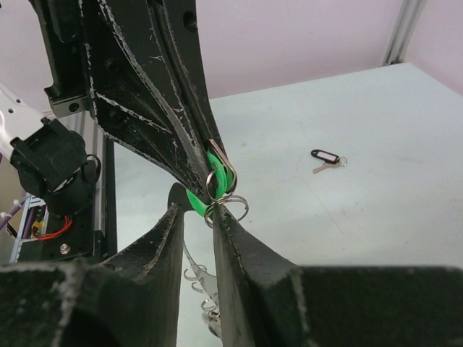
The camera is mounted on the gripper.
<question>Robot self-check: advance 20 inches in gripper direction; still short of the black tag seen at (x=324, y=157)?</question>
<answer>no</answer>
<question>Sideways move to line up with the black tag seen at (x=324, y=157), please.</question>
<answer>21.3 centimetres right, approximately.</answer>
